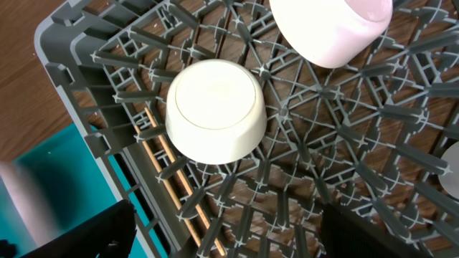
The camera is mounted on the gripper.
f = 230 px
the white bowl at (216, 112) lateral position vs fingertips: Left: 1 cm
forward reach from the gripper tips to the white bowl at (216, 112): 14 cm
